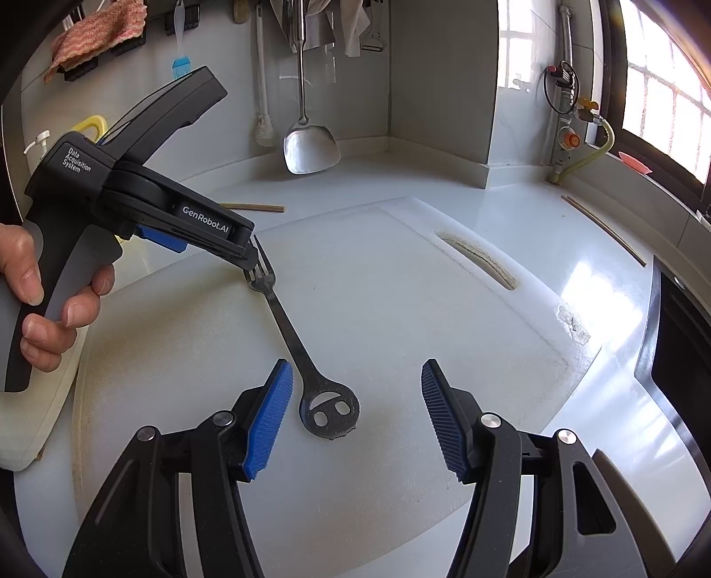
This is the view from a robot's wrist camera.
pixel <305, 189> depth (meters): 0.373
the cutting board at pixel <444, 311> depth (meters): 0.178
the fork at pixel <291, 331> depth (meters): 0.164
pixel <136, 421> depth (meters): 0.114
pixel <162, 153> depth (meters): 0.325
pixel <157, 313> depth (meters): 0.179
